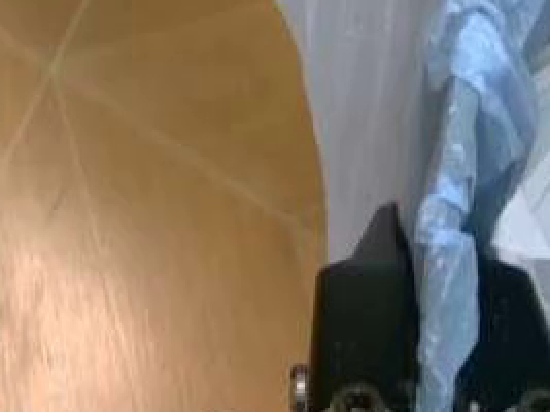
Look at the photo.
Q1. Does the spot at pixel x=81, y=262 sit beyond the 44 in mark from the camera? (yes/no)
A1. No.

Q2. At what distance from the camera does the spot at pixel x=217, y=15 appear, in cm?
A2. 53.3 cm.

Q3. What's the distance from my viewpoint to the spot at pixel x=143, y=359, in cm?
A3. 46.9 cm.

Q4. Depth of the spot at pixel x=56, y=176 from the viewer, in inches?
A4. 19.1 in.

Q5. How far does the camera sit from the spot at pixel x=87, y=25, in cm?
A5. 51.2 cm.

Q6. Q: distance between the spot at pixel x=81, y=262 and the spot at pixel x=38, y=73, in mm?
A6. 108 mm.

